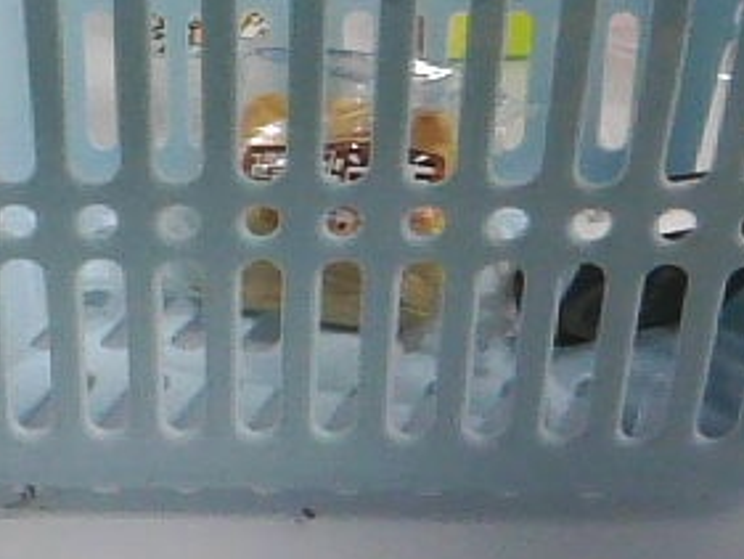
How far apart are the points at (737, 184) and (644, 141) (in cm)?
2.5
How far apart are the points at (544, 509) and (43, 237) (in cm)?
15.4
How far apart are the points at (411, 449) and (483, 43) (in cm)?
11.2
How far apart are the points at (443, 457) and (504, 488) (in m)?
0.032
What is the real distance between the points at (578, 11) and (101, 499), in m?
0.182
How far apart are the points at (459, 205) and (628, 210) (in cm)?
3.9
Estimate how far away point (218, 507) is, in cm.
35.0
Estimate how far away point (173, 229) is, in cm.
30.4
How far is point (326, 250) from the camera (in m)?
0.305
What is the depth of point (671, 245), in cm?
30.4
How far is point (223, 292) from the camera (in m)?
0.311
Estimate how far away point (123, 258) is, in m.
0.307
